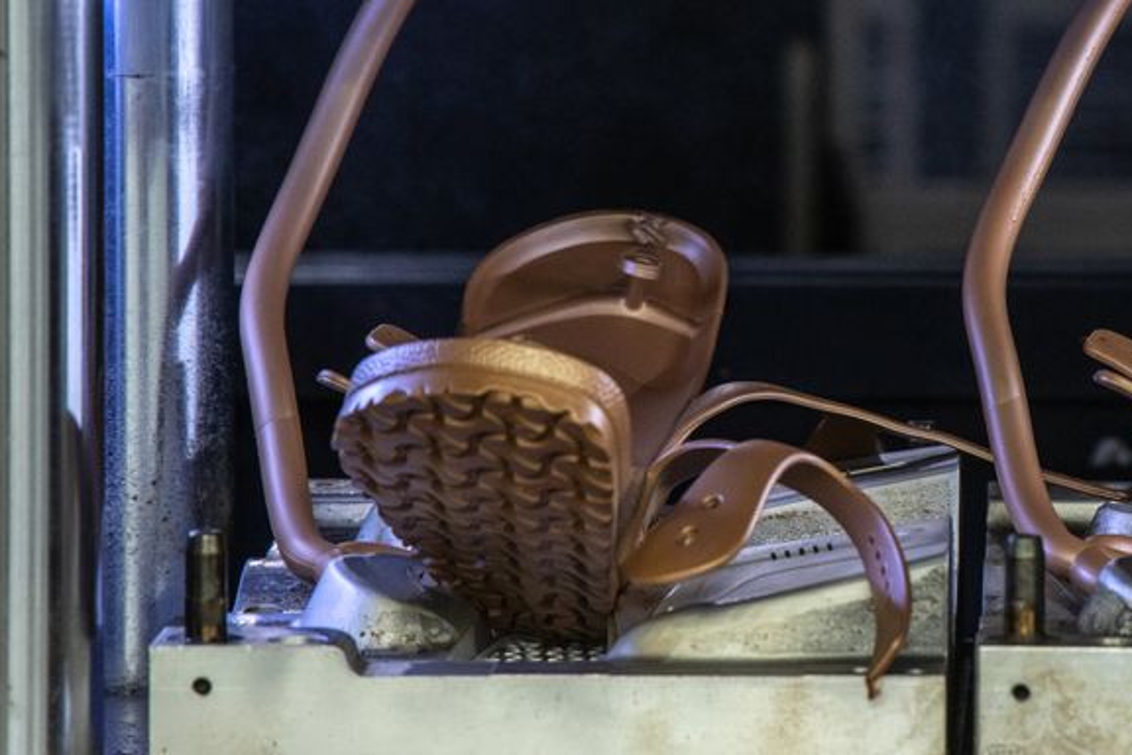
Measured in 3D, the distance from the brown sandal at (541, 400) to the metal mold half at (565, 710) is 0.11 m.
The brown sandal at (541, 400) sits 1.32 m from the camera.
